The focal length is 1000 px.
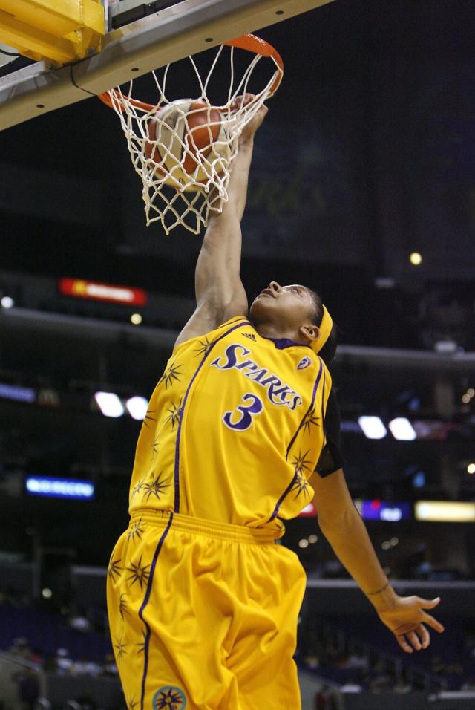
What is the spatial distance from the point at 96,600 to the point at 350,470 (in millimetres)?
6579

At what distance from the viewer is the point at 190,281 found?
2195 cm

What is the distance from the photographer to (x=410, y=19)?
13500 millimetres

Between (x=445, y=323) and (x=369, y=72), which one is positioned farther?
(x=445, y=323)

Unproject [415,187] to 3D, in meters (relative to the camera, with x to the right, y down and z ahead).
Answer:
(3.15, -2.96, 17.59)

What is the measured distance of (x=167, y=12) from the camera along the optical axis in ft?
10.9

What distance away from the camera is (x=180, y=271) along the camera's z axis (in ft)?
70.8

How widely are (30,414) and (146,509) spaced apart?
63.2ft

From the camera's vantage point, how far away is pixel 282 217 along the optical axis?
19.2 metres

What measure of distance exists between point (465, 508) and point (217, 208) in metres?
20.1

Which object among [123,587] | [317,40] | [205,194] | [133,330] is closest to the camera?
[123,587]

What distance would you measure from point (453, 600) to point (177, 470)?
1952 centimetres

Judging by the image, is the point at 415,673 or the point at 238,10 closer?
the point at 238,10

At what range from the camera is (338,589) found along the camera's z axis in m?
21.1

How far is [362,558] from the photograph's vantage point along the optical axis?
12.0ft

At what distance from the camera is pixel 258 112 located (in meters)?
4.25

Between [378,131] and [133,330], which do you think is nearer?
[378,131]

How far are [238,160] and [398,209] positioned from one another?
1485 centimetres

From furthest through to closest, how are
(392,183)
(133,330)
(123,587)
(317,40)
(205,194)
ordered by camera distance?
1. (133,330)
2. (392,183)
3. (317,40)
4. (205,194)
5. (123,587)

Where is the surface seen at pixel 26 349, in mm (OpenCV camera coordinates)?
(-4756, -125, 22422)

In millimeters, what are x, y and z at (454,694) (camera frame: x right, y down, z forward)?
(3543, 5530, 16250)

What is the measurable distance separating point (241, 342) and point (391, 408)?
2044 centimetres

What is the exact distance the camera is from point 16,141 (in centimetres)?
1797
